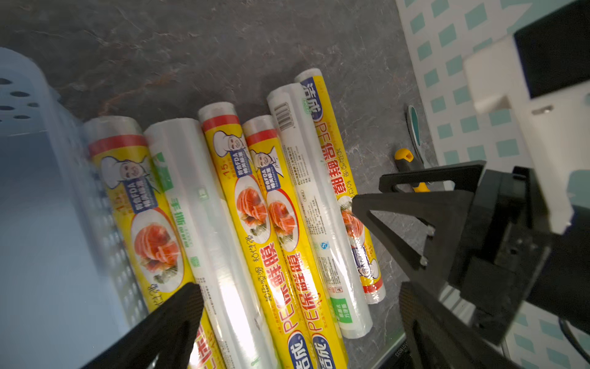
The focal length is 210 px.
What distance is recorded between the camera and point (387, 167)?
1.215ft

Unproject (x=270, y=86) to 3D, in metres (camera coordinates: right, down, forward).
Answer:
(-0.036, -0.118, 0.280)

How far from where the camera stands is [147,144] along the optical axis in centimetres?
18.8

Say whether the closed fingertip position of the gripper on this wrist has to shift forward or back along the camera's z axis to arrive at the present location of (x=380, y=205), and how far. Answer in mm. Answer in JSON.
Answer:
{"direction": "forward", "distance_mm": 58}

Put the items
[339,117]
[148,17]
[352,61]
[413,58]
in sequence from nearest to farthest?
[148,17], [339,117], [352,61], [413,58]

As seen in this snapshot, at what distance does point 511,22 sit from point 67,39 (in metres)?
0.623

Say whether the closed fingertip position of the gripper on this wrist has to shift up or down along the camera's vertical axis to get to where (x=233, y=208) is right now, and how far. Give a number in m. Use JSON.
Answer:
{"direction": "up", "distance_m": 0.023}

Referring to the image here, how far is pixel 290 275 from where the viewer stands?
0.242 metres

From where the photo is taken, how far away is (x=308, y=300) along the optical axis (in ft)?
0.779

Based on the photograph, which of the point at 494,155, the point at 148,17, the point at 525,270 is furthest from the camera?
the point at 494,155

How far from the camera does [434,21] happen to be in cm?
44.8

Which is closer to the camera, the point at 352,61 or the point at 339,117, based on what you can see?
the point at 339,117

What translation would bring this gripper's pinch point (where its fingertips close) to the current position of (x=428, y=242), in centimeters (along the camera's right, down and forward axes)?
(7.7, -1.6, 2.6)

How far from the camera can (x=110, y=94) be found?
0.200 metres

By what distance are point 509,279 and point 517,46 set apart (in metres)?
0.100

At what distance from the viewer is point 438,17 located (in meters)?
0.442

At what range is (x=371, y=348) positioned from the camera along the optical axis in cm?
31.5

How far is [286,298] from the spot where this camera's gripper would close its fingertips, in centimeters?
14.7

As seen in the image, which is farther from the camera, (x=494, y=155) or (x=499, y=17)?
(x=494, y=155)

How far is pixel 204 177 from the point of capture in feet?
0.633

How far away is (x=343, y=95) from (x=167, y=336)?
1.125 ft

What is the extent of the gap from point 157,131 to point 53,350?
185 mm

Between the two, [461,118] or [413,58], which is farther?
[413,58]

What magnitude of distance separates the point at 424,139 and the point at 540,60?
0.372 metres

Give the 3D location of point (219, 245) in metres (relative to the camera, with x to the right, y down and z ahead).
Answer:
(-0.072, 0.058, 0.191)

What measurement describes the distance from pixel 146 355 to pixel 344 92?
35.4 centimetres

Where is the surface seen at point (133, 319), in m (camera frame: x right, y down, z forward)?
(-0.119, 0.096, 0.149)
